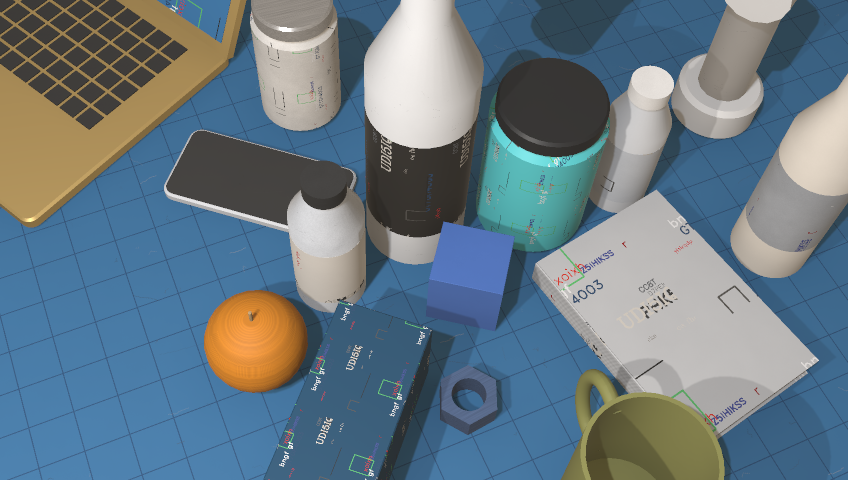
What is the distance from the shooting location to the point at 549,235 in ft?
2.540

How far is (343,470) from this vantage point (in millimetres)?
629

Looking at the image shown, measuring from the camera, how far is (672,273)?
767 millimetres

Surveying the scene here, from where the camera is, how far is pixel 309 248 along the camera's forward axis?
689mm

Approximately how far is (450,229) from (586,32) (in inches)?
11.17

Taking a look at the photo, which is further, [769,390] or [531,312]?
[531,312]

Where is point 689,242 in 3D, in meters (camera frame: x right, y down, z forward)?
(0.202, 0.002, 0.782)

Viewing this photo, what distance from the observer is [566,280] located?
0.761 m

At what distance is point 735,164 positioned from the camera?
850 millimetres

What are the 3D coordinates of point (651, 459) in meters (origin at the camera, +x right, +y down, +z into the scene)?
(0.153, 0.147, 0.690)

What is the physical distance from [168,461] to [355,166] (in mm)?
276

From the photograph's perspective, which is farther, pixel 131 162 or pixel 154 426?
pixel 131 162

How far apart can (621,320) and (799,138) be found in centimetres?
17.6

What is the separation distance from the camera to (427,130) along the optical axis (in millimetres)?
645

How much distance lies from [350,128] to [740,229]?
322mm

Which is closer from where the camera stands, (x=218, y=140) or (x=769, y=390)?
(x=769, y=390)

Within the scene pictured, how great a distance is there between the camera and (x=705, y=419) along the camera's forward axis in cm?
70.8
